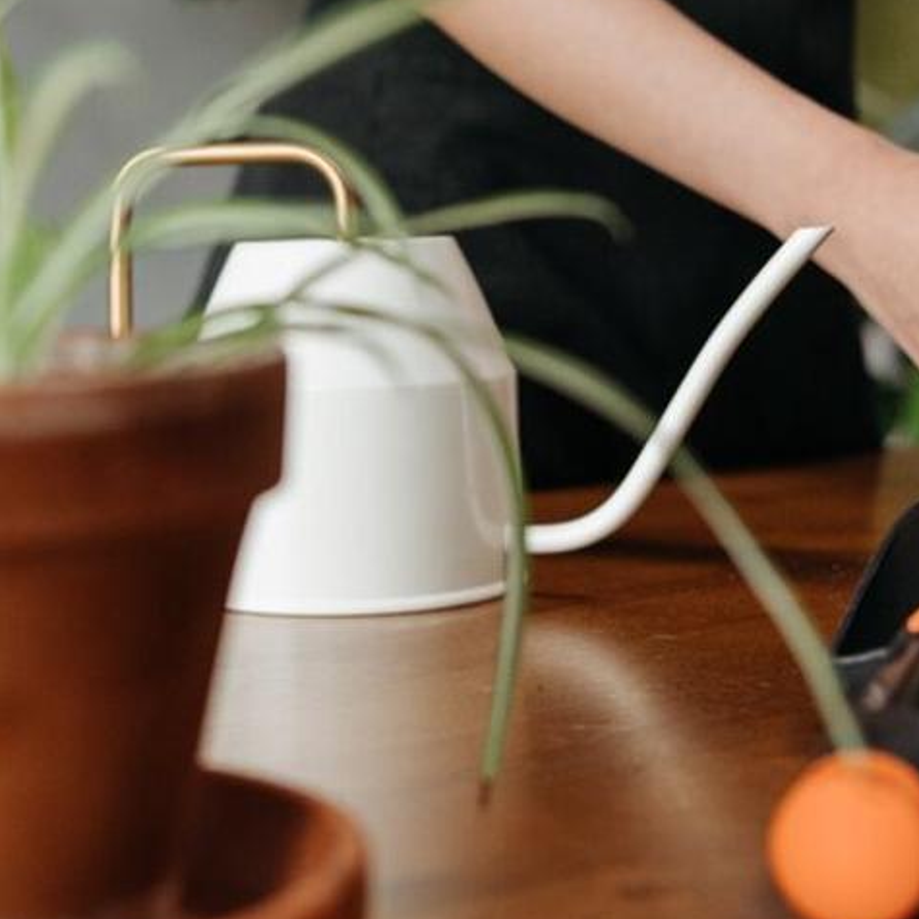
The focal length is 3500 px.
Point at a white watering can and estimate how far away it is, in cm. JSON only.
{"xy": [401, 409], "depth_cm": 123.4}
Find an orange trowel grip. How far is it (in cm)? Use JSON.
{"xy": [892, 784], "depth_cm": 88.4}
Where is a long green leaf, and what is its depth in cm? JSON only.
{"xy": [235, 122], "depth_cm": 82.6}
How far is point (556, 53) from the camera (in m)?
1.686
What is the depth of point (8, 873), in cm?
79.5
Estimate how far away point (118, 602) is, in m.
0.795
